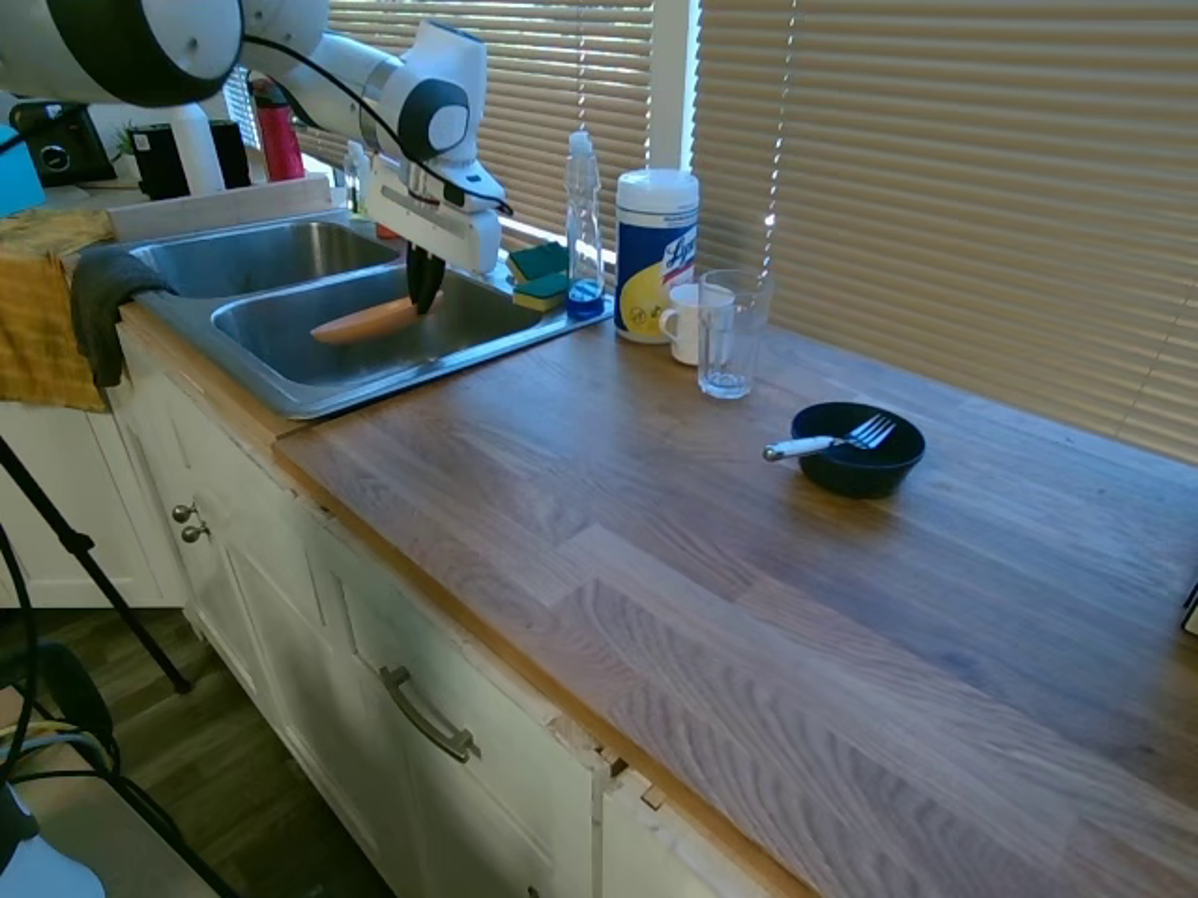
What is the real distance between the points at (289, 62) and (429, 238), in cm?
35.8
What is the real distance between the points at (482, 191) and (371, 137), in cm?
14.1
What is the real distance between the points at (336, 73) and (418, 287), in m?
0.284
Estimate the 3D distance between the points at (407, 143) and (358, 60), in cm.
9.1
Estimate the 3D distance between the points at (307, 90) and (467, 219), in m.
0.204
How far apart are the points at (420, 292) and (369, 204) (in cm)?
12.6
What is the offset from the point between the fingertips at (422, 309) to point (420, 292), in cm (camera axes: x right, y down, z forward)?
0.4, -1.7, -2.7
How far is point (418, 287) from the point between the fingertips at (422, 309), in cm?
3.8
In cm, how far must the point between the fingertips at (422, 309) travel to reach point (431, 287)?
4.5
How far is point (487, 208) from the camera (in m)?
0.857
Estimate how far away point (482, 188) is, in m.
0.858
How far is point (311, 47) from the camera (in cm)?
55.2
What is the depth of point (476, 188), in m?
0.852
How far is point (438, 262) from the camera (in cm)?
93.3
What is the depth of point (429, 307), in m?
0.989
